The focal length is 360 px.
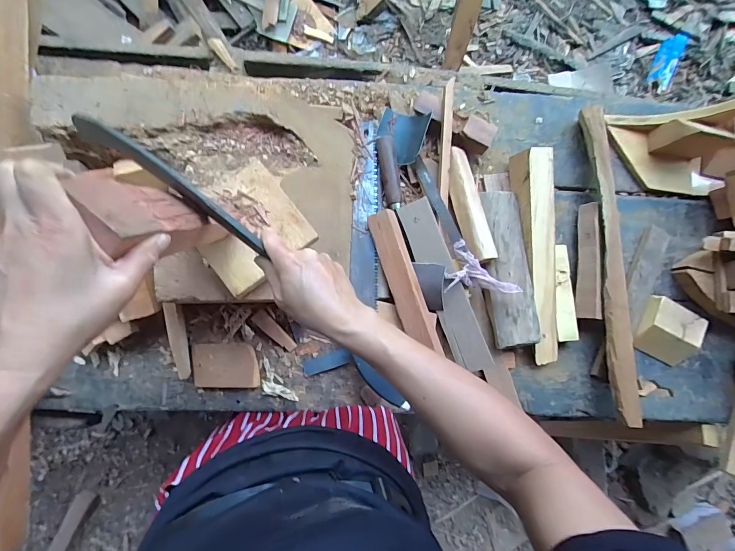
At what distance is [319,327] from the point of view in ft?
1.172

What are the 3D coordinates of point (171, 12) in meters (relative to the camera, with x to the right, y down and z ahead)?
(-0.639, -0.860, 1.189)

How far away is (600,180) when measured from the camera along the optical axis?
68.8cm

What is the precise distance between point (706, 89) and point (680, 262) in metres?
1.043

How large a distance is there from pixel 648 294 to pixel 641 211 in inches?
6.87

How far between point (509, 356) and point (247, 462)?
524mm

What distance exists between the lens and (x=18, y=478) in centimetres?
54.5

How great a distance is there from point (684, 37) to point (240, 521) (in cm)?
187.7

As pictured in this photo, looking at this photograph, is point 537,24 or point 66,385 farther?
point 537,24

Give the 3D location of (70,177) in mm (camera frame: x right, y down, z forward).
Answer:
(-205, -67, 251)

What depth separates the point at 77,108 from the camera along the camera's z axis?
50.7cm

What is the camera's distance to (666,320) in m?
0.702

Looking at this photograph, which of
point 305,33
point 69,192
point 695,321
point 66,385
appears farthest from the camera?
point 305,33

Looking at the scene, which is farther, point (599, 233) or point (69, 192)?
point (599, 233)

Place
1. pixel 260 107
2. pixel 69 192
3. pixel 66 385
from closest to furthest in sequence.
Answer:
pixel 69 192
pixel 260 107
pixel 66 385

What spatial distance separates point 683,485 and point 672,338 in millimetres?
1078

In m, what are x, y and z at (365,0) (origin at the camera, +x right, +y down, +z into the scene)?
(-0.006, -0.952, 1.260)

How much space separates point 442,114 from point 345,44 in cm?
85.2

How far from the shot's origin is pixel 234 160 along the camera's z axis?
21.13 inches

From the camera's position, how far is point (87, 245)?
0.791 ft

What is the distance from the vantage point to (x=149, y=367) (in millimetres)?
639

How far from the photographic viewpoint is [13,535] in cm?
54.0
